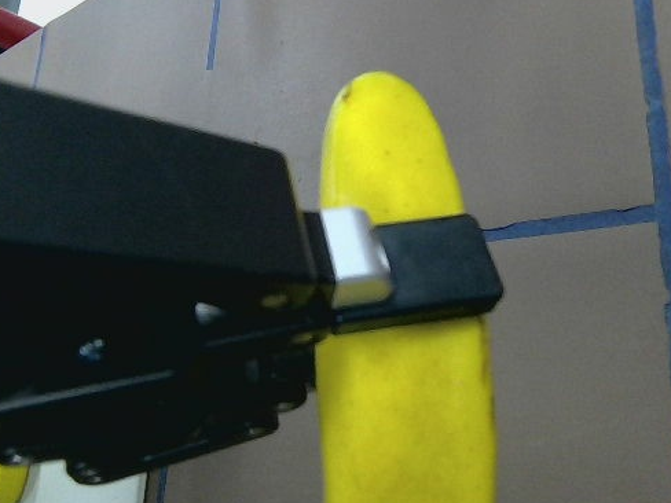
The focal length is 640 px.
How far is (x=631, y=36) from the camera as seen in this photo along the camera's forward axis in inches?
14.25

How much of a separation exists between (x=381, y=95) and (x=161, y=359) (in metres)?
0.081

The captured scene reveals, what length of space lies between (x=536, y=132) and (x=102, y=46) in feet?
1.993

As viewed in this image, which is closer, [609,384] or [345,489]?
[345,489]

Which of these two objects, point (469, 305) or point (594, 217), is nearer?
point (469, 305)

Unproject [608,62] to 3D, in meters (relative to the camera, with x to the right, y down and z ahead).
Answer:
(0.160, -0.111, 0.368)

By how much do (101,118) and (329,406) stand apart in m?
0.074

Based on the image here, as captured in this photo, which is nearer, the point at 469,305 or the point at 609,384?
the point at 469,305

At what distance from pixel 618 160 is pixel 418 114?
244 mm

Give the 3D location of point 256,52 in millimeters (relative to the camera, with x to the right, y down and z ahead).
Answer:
(-74, -185, 585)

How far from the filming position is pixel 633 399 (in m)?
0.325

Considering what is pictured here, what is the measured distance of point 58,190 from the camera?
0.290ft

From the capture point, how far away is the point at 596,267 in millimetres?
350

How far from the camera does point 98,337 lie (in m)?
0.109

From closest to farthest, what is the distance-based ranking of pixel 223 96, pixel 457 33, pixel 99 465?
1. pixel 99 465
2. pixel 457 33
3. pixel 223 96

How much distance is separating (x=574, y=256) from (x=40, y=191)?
12.74 inches

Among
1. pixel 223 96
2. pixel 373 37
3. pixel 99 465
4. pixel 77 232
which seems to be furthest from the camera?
pixel 223 96

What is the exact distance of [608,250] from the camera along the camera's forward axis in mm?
347

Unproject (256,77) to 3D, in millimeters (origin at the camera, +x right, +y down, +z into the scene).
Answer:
(-73, -160, 578)

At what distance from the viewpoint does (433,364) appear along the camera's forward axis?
127 mm

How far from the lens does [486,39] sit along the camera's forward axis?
1.397 feet

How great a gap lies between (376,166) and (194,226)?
0.055m

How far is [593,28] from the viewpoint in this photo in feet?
1.241
